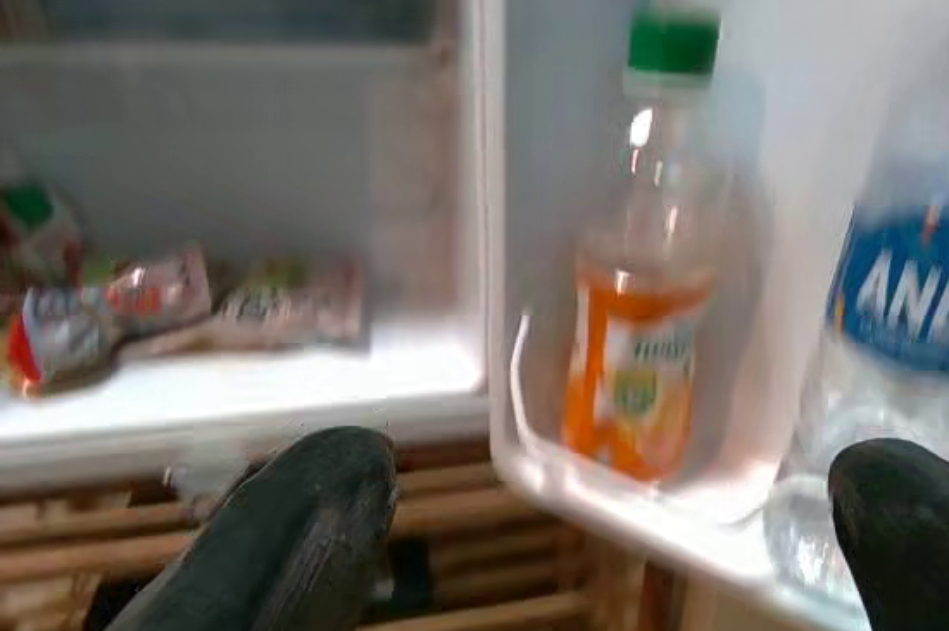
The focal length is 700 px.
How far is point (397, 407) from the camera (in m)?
0.442
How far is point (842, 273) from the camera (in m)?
0.213
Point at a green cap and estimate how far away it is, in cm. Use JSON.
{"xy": [673, 40], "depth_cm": 21.8}
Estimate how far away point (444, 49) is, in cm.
45.6
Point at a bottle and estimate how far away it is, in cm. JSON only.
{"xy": [646, 261], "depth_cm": 25.1}
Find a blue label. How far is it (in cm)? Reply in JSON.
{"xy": [937, 290], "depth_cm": 18.9}
